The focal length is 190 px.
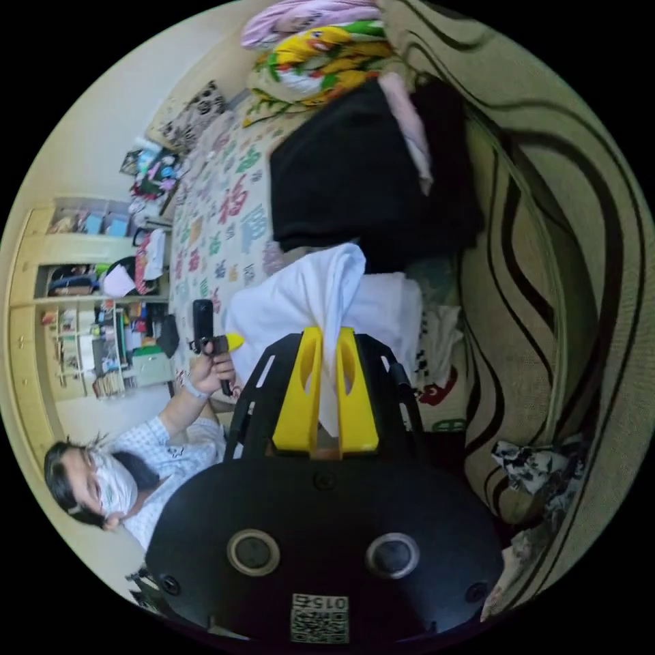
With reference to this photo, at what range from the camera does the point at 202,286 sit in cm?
62.4

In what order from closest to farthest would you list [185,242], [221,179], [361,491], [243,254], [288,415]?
1. [361,491]
2. [288,415]
3. [243,254]
4. [221,179]
5. [185,242]

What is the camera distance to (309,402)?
7.3 centimetres

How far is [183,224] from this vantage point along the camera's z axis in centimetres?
79.9

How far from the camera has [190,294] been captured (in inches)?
27.67

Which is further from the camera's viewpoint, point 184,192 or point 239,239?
point 184,192

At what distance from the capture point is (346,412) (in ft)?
0.23

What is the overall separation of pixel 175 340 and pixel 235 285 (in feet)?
2.11

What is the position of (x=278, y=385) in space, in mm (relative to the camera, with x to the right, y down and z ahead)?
(-22, 22, 79)

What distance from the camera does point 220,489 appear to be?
39 mm

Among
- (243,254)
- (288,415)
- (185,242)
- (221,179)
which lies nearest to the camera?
(288,415)

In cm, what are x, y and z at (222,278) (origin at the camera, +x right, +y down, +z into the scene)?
(-33.9, -17.2, 54.2)

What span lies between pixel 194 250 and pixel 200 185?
1.411ft

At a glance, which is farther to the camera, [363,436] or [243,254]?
[243,254]

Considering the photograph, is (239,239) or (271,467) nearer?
(271,467)

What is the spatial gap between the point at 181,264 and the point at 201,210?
0.959ft

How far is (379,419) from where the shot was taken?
6.6 centimetres

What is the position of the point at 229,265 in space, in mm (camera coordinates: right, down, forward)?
(-301, -204, 518)

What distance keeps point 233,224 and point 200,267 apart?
0.25 metres

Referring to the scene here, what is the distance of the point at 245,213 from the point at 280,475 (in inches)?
24.86

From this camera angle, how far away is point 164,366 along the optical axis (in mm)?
1749

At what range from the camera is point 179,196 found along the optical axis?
0.90m
